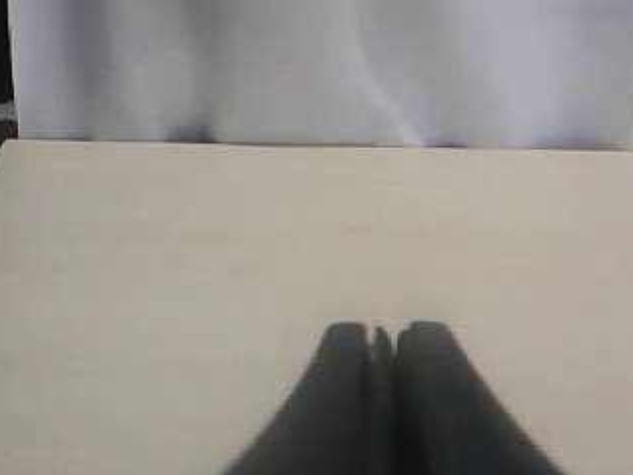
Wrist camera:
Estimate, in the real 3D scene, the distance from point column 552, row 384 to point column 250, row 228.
Close to 21.3 centimetres.
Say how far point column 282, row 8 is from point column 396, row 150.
It's about 12.9 centimetres.
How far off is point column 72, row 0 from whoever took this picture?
63.8 centimetres from the camera.
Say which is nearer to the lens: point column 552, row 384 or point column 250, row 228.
Point column 552, row 384 is in front.
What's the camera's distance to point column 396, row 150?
Estimated at 69.1 centimetres.
